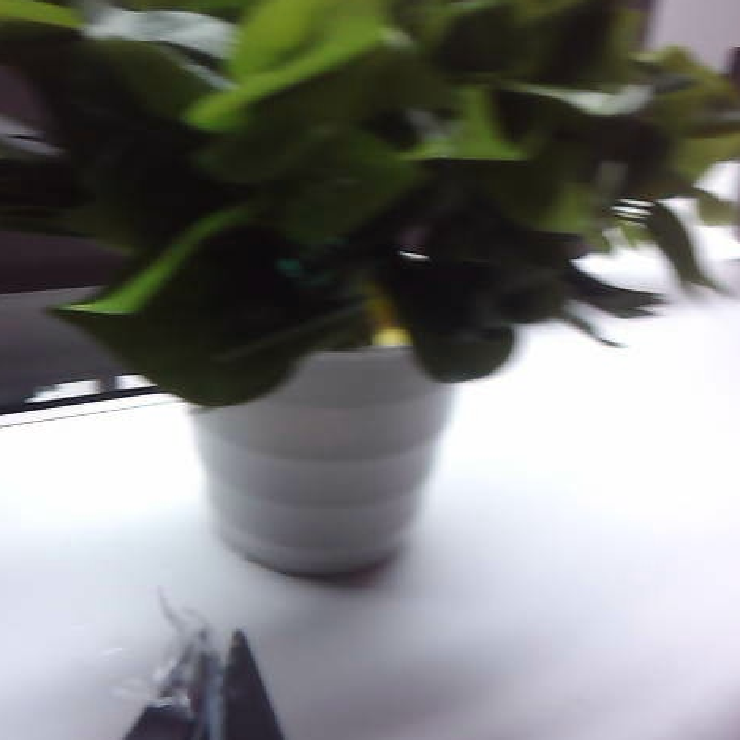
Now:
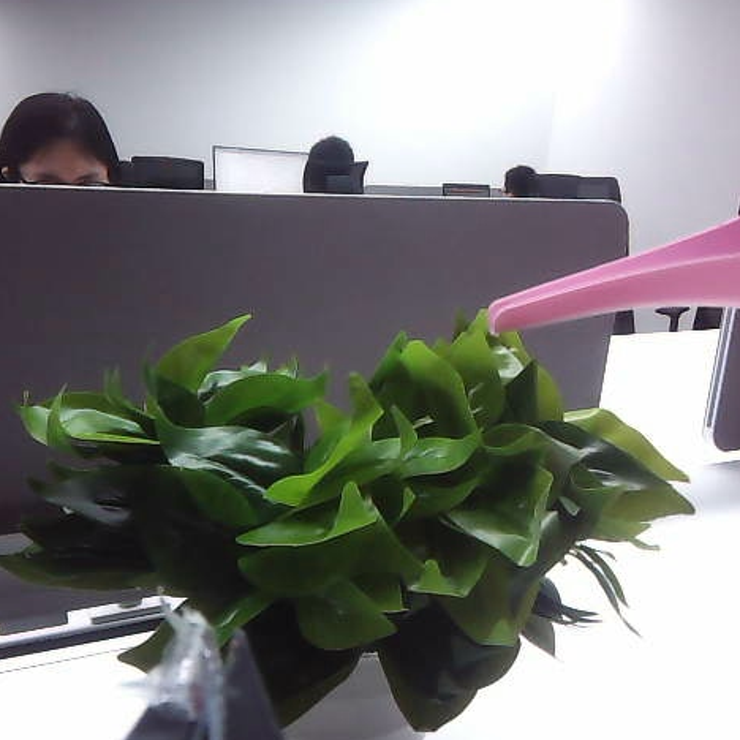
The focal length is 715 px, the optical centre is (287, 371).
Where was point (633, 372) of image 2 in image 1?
hidden
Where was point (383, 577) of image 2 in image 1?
[406, 132]
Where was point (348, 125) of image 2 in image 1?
out of view
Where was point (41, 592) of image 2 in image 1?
[2, 364]
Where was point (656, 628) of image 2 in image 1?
[681, 395]
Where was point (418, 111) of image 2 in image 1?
out of view
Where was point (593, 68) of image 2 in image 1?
out of view
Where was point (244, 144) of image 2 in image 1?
out of view
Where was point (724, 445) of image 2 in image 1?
out of view
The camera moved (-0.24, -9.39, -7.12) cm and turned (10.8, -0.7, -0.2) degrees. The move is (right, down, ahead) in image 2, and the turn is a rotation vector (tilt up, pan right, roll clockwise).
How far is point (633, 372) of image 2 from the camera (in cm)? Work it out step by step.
Match in image 1: hidden, so can't triangulate
Estimated depth ~ 146.0 cm
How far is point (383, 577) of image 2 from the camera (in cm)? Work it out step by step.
Match in image 1: (406, 132)
Lens distortion: small
With the camera's turn undone = (406, 132) rotated by (-10.8, 0.7, 0.2) degrees = (410, 275)
Shift in y = 275 - 577 = -302 px
Pixels from centre = 275 - 371 = -96 px
Depth = (focal length * move down - pixels from centre * move ahead) / shift = (715 * (-9.39) - (-96) * (-7.12)) / (-302) = (-6713.85 - 683.52) / (-302) = -7397.37 / (-302) = 24.5 cm
